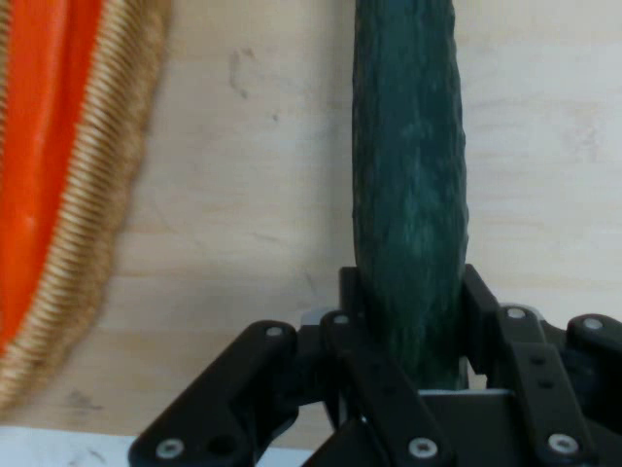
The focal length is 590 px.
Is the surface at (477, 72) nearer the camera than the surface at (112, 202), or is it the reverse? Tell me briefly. The surface at (112, 202), I think.
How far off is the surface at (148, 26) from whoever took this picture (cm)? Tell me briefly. 21.2 cm from the camera.
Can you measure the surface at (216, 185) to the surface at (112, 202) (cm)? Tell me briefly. Straight line: 5.8 cm.
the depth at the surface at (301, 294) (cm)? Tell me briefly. Somewhere near 24.6 cm.
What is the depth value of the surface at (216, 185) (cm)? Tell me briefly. Roughly 25.8 cm.
